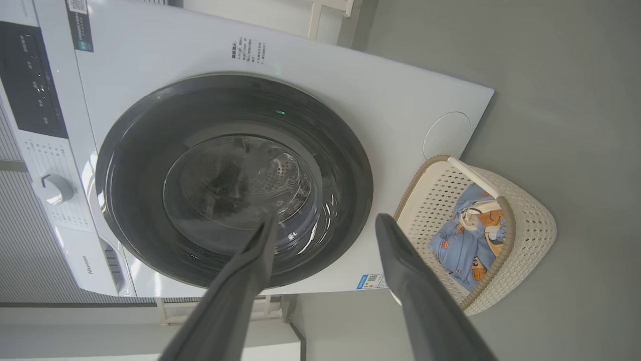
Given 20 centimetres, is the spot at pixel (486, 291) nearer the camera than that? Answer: no
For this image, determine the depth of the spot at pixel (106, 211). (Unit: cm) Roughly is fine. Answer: approximately 40 centimetres
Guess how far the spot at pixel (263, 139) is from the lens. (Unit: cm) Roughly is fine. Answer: approximately 42 centimetres
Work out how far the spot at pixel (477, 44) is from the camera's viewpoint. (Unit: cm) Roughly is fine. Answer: approximately 53 centimetres
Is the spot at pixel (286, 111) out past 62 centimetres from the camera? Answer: no
